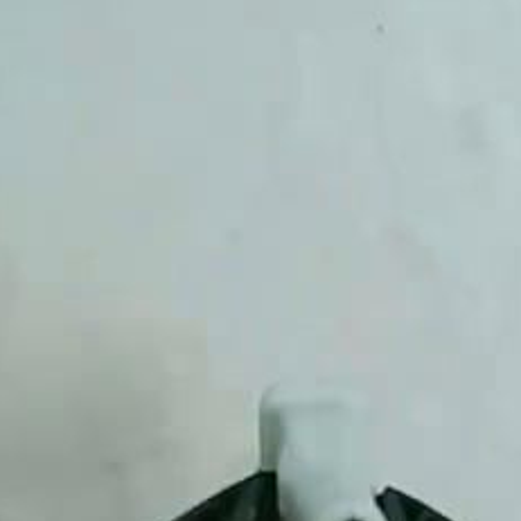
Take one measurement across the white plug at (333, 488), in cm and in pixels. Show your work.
Physical size ≈ 1.2 cm
Edge pixels: (279, 498), (372, 481)
Apparent size = √((372 - 279)² + (498 - 481)²) = 95 px
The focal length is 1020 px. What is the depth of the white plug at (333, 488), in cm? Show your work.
Depth = focal length · physical size / apparent size = 1020 · 1.2 / 95 = 12.9 cm
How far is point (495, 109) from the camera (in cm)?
22.1
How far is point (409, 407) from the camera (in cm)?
21.6
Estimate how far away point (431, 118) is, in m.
0.22
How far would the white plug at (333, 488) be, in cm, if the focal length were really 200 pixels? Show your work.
Depth = focal length · physical size / apparent size = 200 · 1.2 / 95 = 2.5 cm
